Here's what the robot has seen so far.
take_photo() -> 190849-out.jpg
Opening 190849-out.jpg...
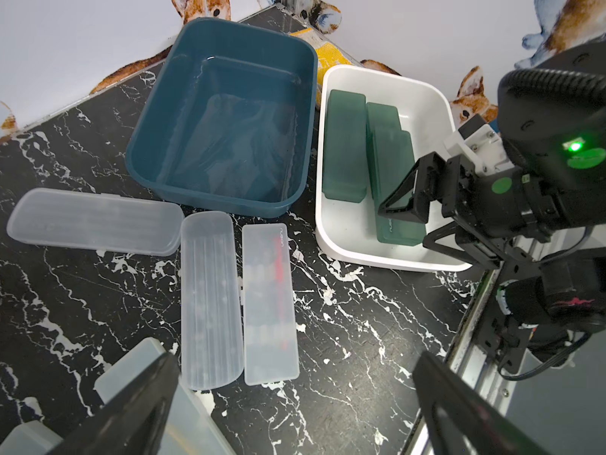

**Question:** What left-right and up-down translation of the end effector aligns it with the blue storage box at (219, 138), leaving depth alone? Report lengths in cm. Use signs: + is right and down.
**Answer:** (-14.0, -0.7)

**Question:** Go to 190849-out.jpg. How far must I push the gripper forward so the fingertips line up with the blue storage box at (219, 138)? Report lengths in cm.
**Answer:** 40.2

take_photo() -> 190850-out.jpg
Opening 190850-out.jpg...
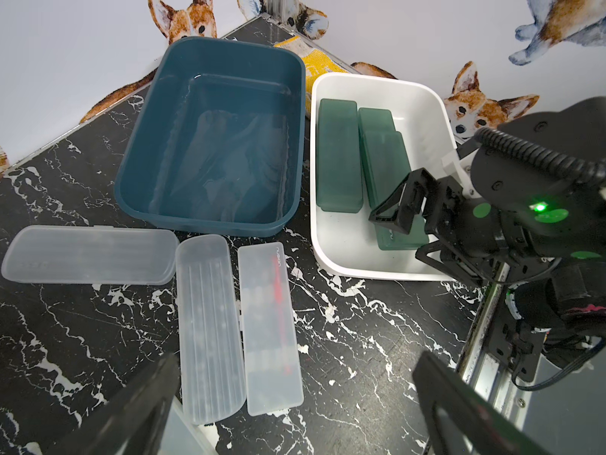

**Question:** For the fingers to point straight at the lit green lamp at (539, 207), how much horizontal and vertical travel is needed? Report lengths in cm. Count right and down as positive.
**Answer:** (+13.4, -3.1)

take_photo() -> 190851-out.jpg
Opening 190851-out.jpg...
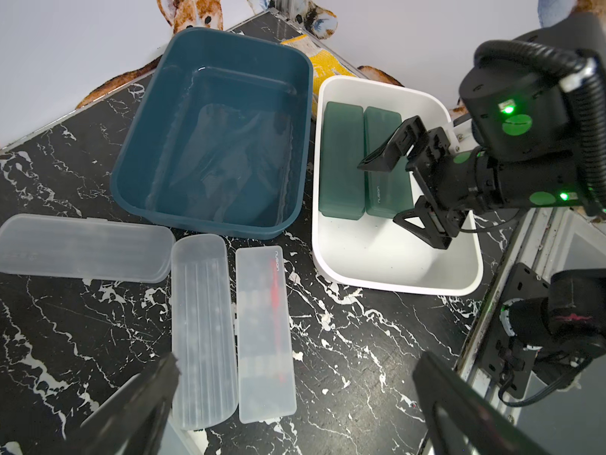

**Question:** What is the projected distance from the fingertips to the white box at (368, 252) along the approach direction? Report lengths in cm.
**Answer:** 28.2

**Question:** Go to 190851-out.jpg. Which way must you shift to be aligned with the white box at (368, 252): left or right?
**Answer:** right

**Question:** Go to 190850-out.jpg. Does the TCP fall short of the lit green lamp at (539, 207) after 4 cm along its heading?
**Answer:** yes

